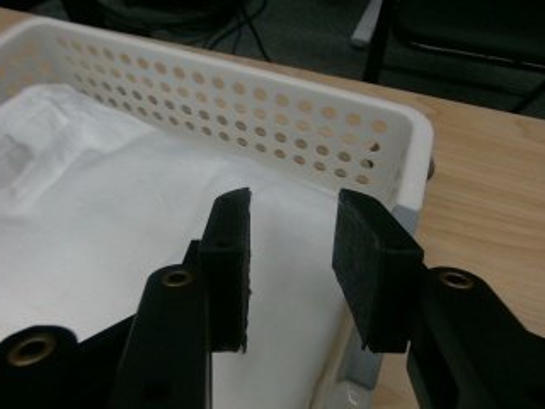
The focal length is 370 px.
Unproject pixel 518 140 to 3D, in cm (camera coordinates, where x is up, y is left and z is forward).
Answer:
(5.1, -19.6, 30.2)

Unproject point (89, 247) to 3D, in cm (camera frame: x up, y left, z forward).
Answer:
(-2.5, 10.4, 20.5)

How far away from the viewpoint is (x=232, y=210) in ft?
0.301

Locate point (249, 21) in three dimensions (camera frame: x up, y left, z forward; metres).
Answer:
(0.774, 0.099, 1.557)

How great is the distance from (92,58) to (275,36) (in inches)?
53.97

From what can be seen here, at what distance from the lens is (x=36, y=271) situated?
194 millimetres

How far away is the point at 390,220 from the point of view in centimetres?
8.8

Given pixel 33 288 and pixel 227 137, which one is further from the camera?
pixel 227 137

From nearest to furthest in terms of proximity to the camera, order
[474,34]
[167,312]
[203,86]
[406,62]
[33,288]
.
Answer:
[167,312]
[33,288]
[203,86]
[474,34]
[406,62]

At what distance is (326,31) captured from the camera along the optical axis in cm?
151.8

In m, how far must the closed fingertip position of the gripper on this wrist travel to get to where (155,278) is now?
0.051

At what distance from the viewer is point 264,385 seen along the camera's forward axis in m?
0.190

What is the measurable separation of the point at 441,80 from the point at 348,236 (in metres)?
1.297

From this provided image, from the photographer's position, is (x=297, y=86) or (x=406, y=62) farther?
(x=406, y=62)

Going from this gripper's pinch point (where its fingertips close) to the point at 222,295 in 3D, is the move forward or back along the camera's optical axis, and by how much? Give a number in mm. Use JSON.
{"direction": "back", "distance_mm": 37}

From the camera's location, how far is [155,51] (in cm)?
24.2

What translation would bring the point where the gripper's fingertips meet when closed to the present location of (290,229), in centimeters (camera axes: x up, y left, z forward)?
(-1.0, -0.8, 13.2)

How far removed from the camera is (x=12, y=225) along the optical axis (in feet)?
0.661

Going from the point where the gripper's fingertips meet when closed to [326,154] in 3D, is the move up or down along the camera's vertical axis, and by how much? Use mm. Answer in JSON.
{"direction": "up", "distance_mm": 40}

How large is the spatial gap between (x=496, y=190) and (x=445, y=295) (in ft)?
0.810

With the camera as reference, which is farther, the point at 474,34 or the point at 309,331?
the point at 474,34

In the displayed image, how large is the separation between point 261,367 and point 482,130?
0.843ft

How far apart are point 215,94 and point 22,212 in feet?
0.451

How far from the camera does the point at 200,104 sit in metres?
0.260

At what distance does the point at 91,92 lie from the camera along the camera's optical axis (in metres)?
0.300

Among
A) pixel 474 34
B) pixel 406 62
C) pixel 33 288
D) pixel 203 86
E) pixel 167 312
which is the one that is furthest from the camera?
pixel 406 62

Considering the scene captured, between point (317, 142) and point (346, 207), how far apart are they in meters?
0.151
